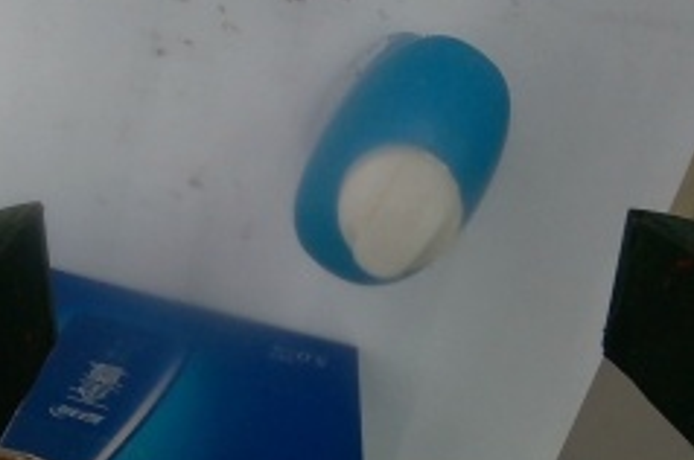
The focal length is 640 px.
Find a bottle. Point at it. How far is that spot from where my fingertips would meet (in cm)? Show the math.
Where the fingertips would meet: pixel (317, 232), depth: about 11.4 cm
Bottle: pixel (403, 173), depth: about 16.2 cm
Forward = object depth - fingertip depth = 16.2 - 11.4 = 4.8 cm
Right of the fingertips: about 2.6 cm
Down from the fingertips: about -1.2 cm
Total distance = sqrt(forward^2 + right^2 + down^2) = sqrt(4.8^2 + 2.6^2 + (-1.2)^2) = 5.6 cm
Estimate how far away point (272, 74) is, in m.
0.348
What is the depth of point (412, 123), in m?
0.176
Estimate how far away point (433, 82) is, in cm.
18.4
